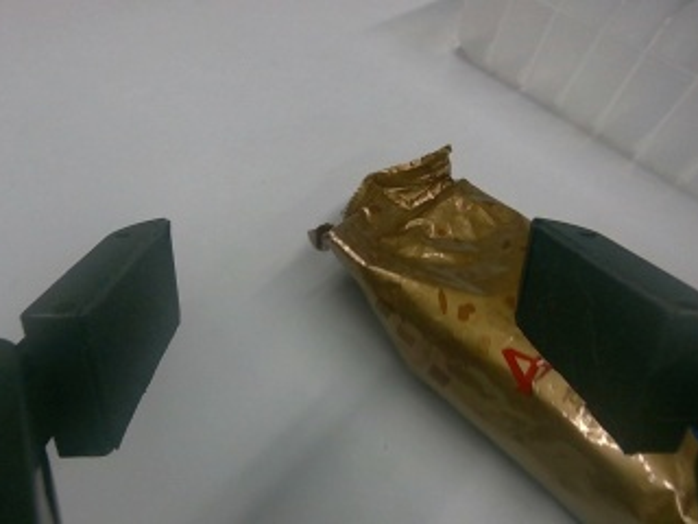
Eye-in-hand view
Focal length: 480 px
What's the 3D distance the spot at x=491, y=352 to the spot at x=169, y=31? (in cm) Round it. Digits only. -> 26
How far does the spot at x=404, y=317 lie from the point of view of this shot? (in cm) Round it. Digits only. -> 15
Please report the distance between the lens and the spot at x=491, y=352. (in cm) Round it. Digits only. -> 14
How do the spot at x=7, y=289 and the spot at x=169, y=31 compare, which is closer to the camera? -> spot at x=7, y=289
